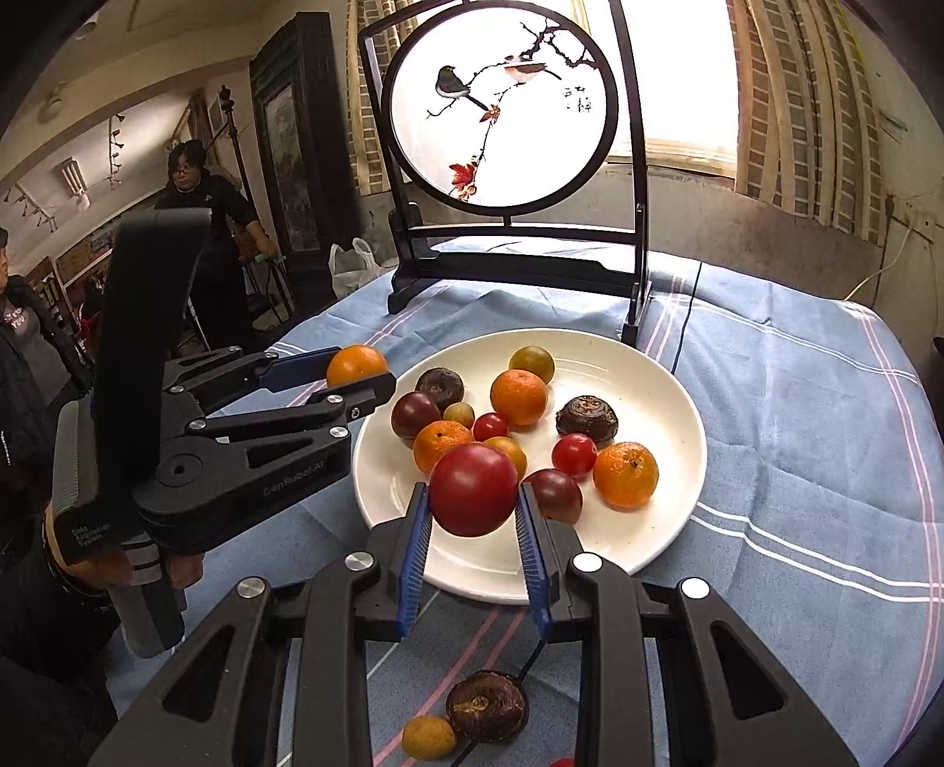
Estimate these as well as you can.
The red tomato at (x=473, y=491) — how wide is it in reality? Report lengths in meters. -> 0.028 m.
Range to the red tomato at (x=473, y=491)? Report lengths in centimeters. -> 10.8 cm.
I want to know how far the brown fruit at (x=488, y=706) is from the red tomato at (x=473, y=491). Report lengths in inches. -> 4.7 in.
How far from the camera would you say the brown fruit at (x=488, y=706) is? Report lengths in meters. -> 0.128 m.
